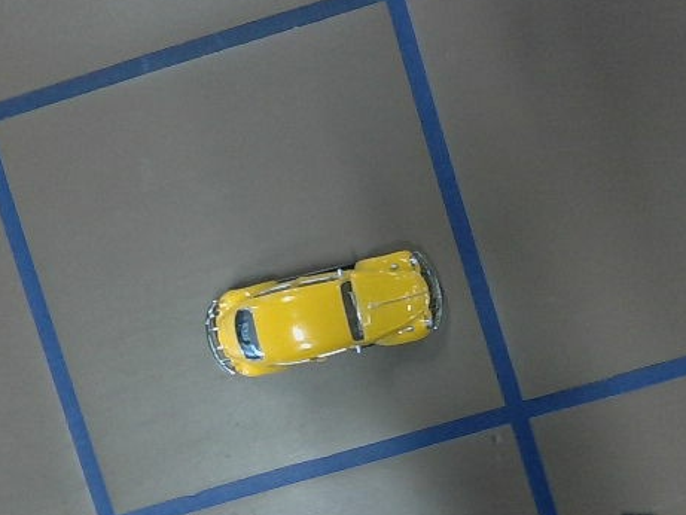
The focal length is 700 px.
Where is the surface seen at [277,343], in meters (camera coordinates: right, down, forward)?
(-0.035, 0.046, 0.369)

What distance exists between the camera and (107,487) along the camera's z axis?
404mm

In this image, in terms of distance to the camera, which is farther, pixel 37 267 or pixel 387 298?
pixel 37 267

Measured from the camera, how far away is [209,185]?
1.294 feet

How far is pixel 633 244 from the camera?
38.1 centimetres

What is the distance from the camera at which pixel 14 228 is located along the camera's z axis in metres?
0.40

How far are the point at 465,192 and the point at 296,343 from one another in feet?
0.41

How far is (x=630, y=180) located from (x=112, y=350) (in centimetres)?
30.6

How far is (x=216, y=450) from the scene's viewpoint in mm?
399

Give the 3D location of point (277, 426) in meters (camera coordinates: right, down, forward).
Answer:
(-0.038, 0.097, 0.397)

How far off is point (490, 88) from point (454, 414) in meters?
0.18

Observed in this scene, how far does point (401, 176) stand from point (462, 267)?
6.1 centimetres

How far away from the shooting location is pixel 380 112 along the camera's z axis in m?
0.39

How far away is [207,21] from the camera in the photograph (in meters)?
0.39

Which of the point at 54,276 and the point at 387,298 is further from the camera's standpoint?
the point at 54,276

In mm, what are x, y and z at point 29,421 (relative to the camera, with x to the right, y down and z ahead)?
(-183, 96, 404)

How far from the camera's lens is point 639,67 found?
1.241 ft

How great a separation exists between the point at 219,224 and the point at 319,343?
9.0cm

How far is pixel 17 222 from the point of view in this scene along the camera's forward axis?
402mm

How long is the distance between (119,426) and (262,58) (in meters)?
0.23

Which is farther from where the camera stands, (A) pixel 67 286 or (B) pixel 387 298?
(A) pixel 67 286
